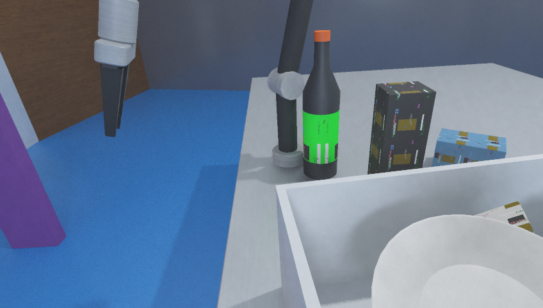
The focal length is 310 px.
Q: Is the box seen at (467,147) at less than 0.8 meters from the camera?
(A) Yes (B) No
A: A
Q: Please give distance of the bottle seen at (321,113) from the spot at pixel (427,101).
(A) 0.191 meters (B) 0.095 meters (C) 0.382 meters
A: A
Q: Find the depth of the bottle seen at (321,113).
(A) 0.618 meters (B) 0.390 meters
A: A
